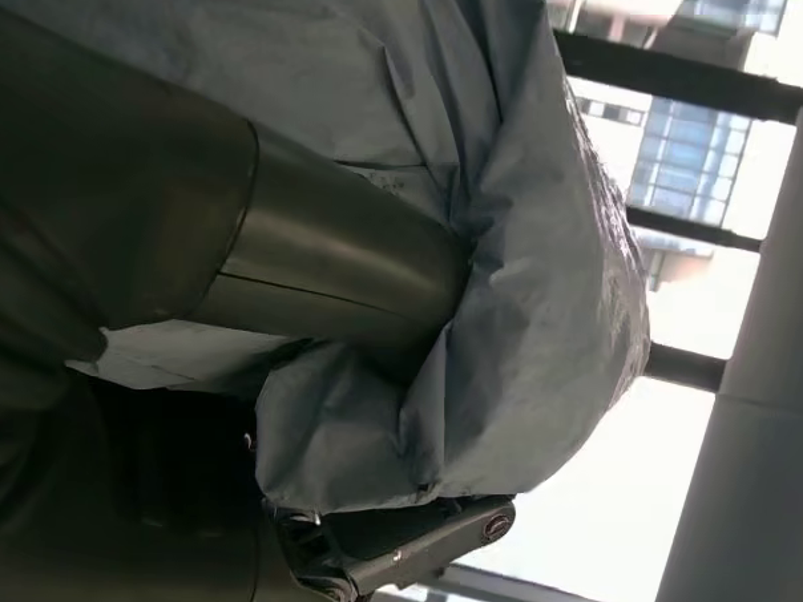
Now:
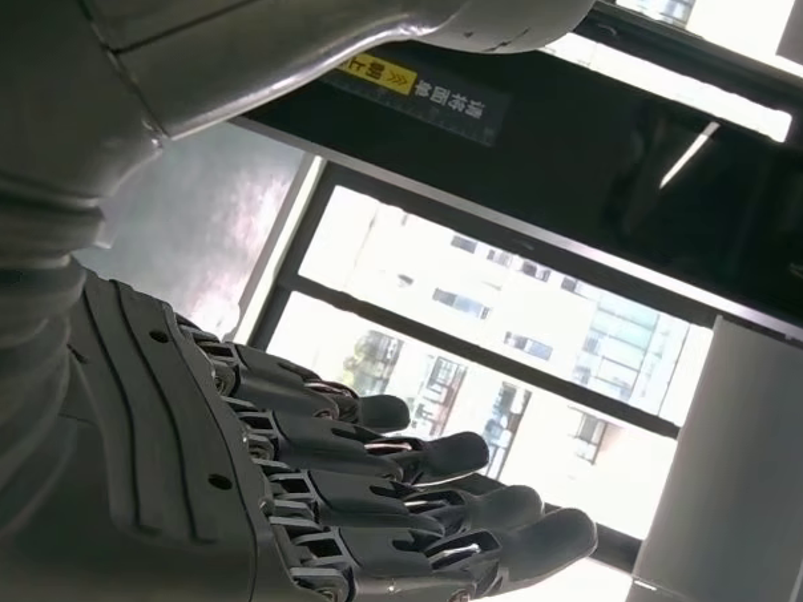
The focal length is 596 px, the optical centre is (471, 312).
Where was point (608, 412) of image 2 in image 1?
[680, 233]
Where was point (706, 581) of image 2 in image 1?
[795, 391]
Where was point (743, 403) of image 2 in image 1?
out of view
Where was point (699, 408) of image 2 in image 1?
[784, 215]
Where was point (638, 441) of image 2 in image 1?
[715, 260]
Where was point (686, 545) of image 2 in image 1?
[773, 359]
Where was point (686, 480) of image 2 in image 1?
[771, 293]
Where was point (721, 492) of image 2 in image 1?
out of view
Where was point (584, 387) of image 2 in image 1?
[652, 210]
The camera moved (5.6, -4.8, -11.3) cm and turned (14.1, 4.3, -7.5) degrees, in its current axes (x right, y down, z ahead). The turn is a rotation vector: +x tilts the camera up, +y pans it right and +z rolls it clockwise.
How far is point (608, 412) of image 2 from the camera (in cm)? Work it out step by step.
Same point in image 1: (680, 233)
Lens distortion: small
Without the rotation = (680, 233) rotated by (-14.1, -4.3, 7.5) degrees = (630, 405)
Disparity in x = 630 - 608 = 22 px
Pixels from centre = 630 - 471 = 159 px
Depth = (focal length * move right - pixels from centre * move ahead) / disparity = (596 * 5.6 - 159 * (-11.3)) / 22 = (3337.6 - (-1796.7)) / 22 = 5134.3 / 22 = 233.4 cm
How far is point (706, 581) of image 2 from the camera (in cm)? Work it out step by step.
Same point in image 1: (795, 391)
Lens distortion: small
Without the rotation = (795, 391) rotated by (-14.1, -4.3, 7.5) degrees = (737, 584)
Disparity in x = 737 - 706 = 31 px
Pixels from centre = 737 - 471 = 266 px
Depth = (focal length * move right - pixels from centre * move ahead) / disparity = (596 * 5.6 - 266 * (-11.3)) / 31 = (3337.6 - (-3005.8)) / 31 = 6343.4 / 31 = 204.6 cm
